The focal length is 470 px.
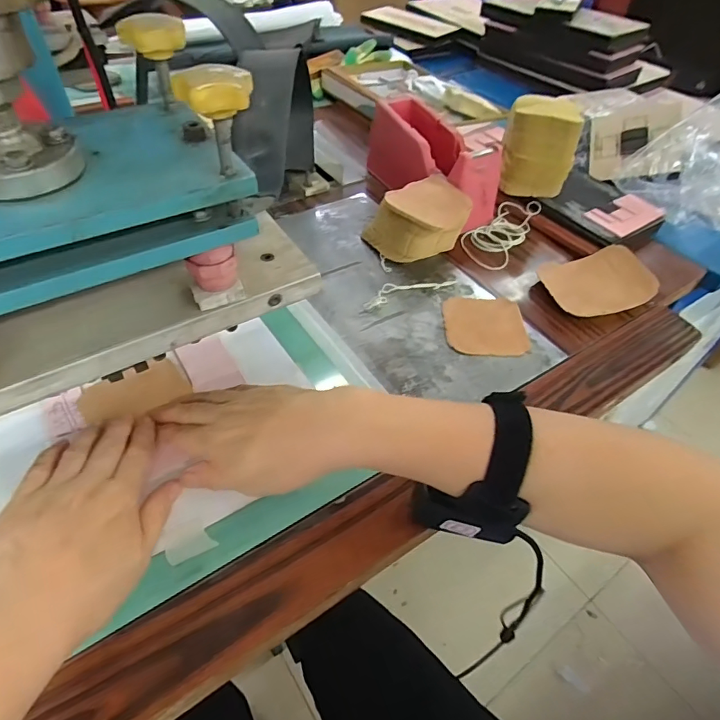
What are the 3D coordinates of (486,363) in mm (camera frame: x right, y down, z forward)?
(118, 4, 435)

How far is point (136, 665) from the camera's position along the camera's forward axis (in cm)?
27.0

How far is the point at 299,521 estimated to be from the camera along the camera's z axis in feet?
1.095

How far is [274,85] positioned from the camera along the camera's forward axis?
0.475 m

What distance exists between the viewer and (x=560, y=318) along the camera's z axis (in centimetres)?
48.1

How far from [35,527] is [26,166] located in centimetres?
19.1

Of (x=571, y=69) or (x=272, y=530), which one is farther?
(x=571, y=69)

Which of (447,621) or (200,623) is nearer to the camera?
(200,623)

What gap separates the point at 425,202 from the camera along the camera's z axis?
20.02 inches

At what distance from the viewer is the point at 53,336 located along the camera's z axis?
305mm

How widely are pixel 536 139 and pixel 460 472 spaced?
447 mm

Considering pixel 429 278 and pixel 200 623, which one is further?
pixel 429 278

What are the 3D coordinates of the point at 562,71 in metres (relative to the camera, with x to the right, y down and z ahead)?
(0.356, -0.507, 0.822)

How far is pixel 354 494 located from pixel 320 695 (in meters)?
0.379

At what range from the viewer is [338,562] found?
0.315 meters

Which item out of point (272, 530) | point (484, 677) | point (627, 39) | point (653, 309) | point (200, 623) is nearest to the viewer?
point (200, 623)

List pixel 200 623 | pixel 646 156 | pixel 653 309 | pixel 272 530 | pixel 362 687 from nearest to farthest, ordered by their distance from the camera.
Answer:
pixel 200 623
pixel 272 530
pixel 653 309
pixel 362 687
pixel 646 156

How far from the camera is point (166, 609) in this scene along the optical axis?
28.9 centimetres

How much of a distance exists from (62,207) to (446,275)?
0.375 m

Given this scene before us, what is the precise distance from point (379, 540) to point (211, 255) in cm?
22.2

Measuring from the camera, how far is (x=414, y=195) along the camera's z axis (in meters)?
0.516

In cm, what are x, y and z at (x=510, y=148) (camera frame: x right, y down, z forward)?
(18.4, -25.8, 56.9)

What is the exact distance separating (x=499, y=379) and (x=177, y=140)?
315 mm
